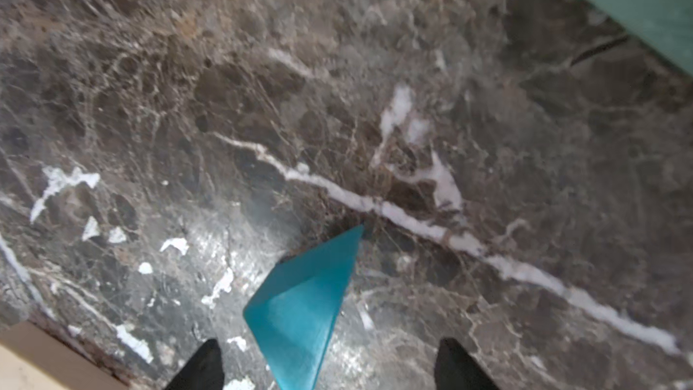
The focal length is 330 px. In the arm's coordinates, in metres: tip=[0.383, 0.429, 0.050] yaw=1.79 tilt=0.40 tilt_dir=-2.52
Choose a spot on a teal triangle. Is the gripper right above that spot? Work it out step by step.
Teal triangle: at (293, 308)
Spot straight below the gripper: (330, 354)
Gap right in the image ≈ -0.012 m
Gap up in the image ≈ 0.012 m
Image right, in the arm's axes = (cos(yaw), sin(yaw)) = (cos(1.79), sin(1.79)) = (-0.217, 0.976)
Image up, in the arm's axes = (-sin(yaw), cos(yaw)) = (-0.976, -0.217)
Move = gap right × image right + gap up × image up = -0.012 × (-0.217, 0.976) + 0.012 × (-0.976, -0.217) = (-0.009, -0.014) m
New position = tip + move = (0.383, 0.429) + (-0.009, -0.014) = (0.374, 0.415) m
Distance to move = √((-0.009)² + (-0.014)²) = 0.017 m
Lined up (within 0.02 m)? 0.017 < 0.02, so yes
